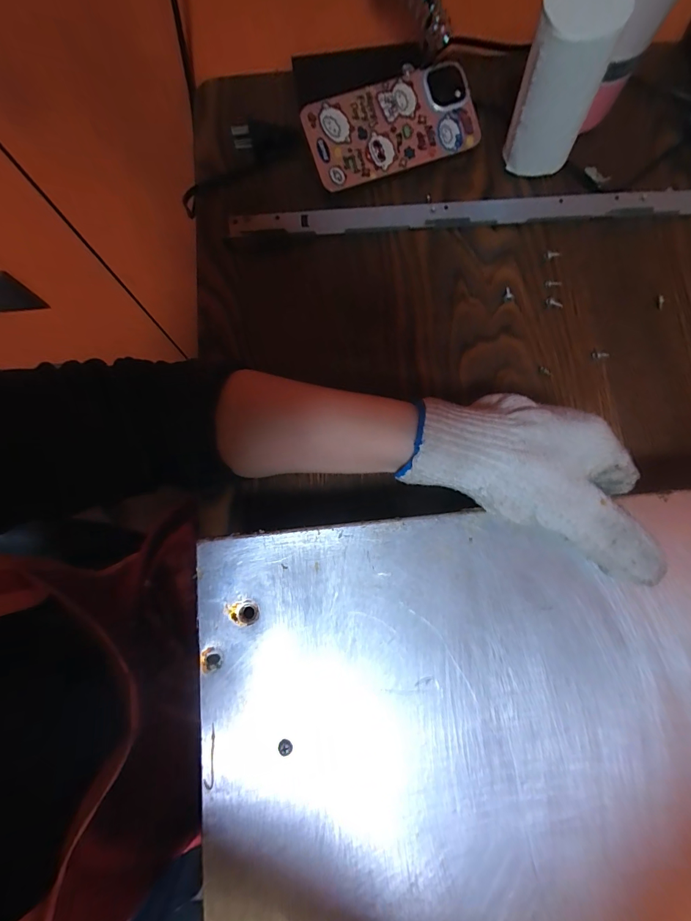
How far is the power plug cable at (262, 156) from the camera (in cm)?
34.0
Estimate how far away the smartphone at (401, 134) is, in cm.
32.3
